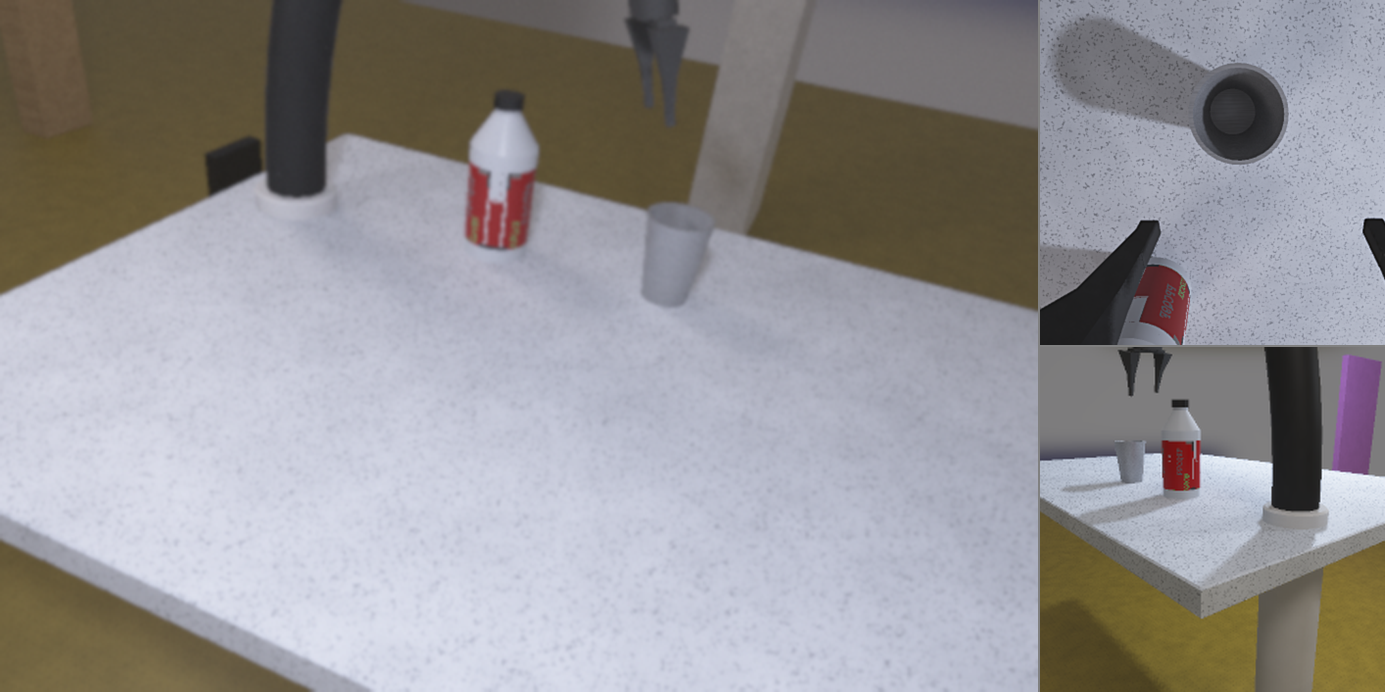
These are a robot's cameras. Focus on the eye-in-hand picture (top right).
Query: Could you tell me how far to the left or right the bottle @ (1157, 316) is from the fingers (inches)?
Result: Left 2.9 inches
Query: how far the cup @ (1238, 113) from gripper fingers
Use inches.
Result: 7.2 inches
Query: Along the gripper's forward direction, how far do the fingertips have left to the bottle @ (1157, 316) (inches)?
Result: 2.3 inches
